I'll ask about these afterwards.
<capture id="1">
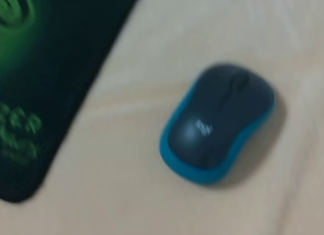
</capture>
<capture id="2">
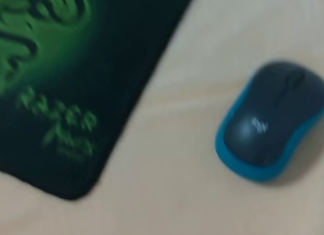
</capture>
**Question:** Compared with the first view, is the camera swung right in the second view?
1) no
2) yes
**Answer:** 1

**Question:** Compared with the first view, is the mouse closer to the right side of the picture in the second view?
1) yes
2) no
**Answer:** 1

